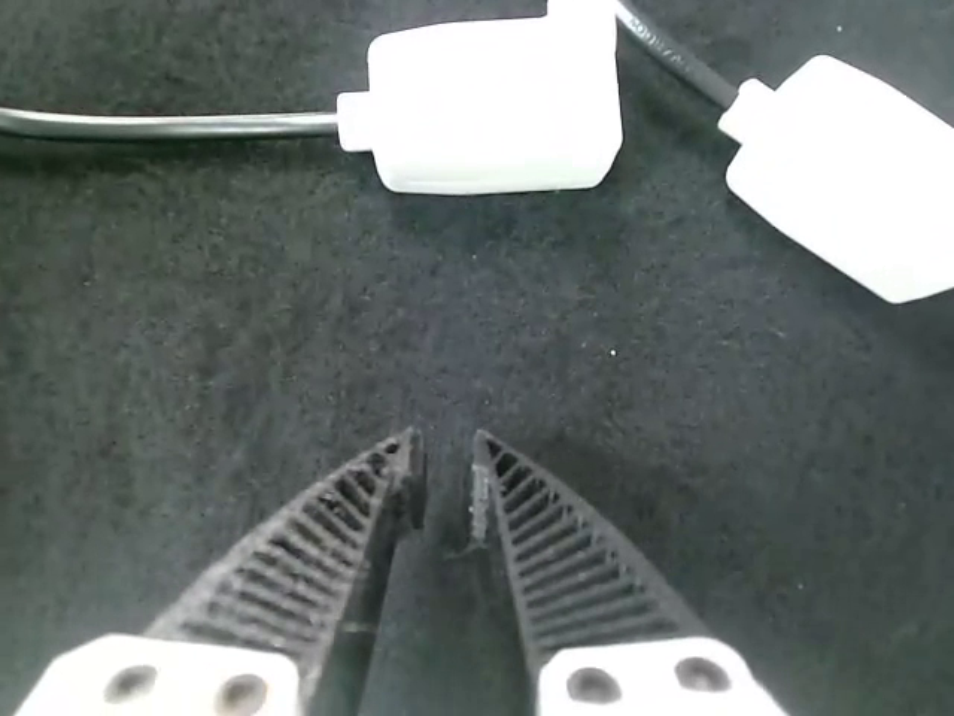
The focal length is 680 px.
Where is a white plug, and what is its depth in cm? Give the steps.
Pixel: (483, 106)
Endpoints: (336, 107), (618, 91)
Span in the image = √((618 − 336)² + (107 − 91)²) = 282 px
Actual span ≈ 5.7 cm
Depth = focal length × actual span ÷ span in the image = 680 × 5.7 ÷ 282 = 13.7 cm
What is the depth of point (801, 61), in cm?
14.9
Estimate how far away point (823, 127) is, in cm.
14.2
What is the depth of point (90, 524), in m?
0.136
